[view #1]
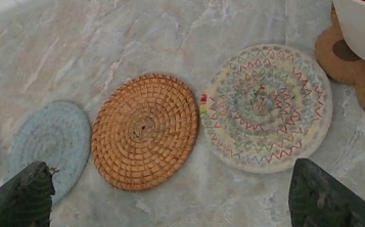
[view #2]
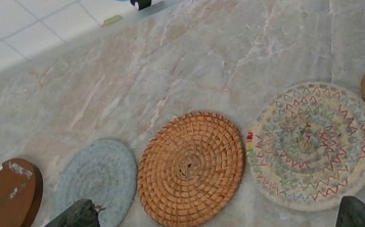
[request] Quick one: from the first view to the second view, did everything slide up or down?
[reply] Down.
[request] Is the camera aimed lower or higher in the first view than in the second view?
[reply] Lower.
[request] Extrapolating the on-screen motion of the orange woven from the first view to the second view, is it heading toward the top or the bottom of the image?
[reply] The bottom.
